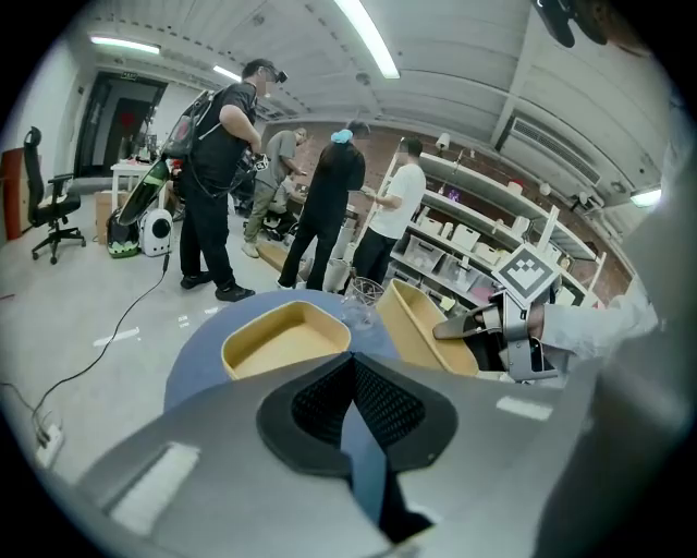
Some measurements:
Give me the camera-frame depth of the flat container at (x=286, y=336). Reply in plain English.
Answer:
The estimated depth of the flat container at (x=286, y=336) from the camera is 0.25 meters.
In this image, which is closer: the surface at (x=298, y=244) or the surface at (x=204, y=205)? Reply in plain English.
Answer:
Weighing the surface at (x=298, y=244) against the surface at (x=204, y=205) for camera distance, the nearer is the surface at (x=204, y=205).
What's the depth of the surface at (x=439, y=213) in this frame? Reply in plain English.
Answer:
The surface at (x=439, y=213) lies at roughly 2.04 meters from the camera.
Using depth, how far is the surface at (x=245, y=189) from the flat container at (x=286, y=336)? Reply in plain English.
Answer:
The 3D distance between the surface at (x=245, y=189) and the flat container at (x=286, y=336) comes to 3.67 meters.
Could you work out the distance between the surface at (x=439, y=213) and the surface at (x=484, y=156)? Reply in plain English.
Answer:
The distance of the surface at (x=439, y=213) from the surface at (x=484, y=156) is about 1.20 meters.
